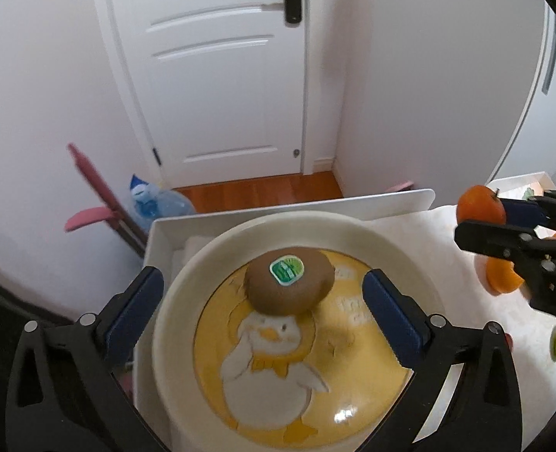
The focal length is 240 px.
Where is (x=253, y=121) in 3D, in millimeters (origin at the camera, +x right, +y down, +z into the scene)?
(-110, -476, 1013)

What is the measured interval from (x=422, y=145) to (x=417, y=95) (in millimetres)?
143

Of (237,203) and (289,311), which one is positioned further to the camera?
(237,203)

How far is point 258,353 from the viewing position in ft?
0.492

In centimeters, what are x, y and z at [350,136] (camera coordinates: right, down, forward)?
(33.9, -40.0, 100.4)

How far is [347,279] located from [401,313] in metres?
0.107

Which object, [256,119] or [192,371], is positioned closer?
[192,371]

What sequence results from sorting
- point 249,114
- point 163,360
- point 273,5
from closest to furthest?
1. point 163,360
2. point 273,5
3. point 249,114

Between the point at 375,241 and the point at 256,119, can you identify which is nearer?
the point at 375,241

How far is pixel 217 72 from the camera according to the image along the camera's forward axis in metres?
0.788

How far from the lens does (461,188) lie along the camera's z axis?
1.409 ft

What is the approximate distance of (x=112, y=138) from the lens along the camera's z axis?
71.9 cm

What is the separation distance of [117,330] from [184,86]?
101.1 centimetres

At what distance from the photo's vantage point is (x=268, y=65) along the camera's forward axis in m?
0.798

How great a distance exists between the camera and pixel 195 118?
3.094 feet

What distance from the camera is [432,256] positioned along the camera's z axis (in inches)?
7.69

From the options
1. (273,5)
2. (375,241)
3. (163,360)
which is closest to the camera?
(163,360)

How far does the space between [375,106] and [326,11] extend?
0.431 metres

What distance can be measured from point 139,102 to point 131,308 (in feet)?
3.493

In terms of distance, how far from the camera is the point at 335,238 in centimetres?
19.0

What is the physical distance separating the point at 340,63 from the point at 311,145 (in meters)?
0.454

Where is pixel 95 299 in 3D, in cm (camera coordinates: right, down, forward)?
(-56.7, 25.2, 56.8)

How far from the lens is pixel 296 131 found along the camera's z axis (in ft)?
3.583
